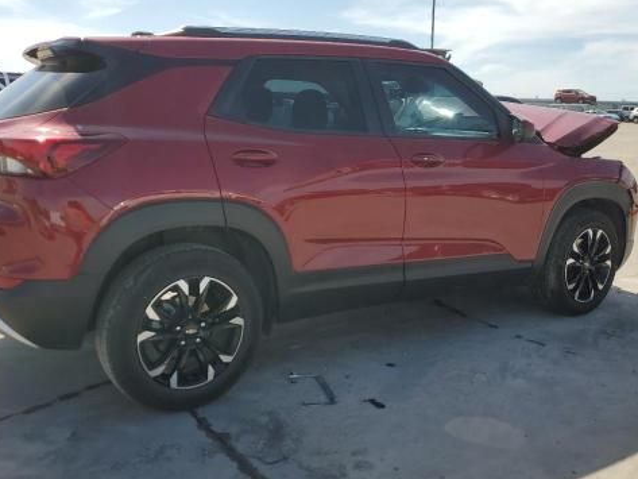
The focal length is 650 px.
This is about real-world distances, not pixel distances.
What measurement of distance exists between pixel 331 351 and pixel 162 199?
5.00ft

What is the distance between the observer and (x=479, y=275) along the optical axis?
3.95 metres

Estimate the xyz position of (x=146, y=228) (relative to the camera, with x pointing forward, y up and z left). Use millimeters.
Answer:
(2802, 47, 744)

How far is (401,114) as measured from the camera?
11.8 feet

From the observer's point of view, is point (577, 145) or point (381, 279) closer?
point (381, 279)

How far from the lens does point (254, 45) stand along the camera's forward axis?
3.22 metres

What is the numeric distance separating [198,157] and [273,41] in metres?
0.83

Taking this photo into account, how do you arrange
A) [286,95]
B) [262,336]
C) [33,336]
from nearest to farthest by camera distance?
[33,336] → [286,95] → [262,336]

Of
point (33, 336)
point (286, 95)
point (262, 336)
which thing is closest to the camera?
point (33, 336)

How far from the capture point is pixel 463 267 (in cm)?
386

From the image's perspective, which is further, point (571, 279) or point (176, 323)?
point (571, 279)

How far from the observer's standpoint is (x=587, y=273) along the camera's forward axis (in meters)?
4.45

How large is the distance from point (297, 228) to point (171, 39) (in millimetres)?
1074

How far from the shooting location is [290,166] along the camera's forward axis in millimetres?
3131

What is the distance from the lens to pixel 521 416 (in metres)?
3.11

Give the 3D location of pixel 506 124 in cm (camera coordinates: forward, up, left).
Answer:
(397, 71, -115)

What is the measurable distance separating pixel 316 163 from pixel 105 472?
1649mm

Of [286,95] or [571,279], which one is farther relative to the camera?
[571,279]

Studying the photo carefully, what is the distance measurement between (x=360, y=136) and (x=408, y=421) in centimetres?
144

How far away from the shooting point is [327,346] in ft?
12.9

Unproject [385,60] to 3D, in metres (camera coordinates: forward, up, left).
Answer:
(3.63, 1.01, -0.37)

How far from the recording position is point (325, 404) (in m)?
3.19

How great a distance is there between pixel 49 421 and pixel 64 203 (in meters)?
1.05
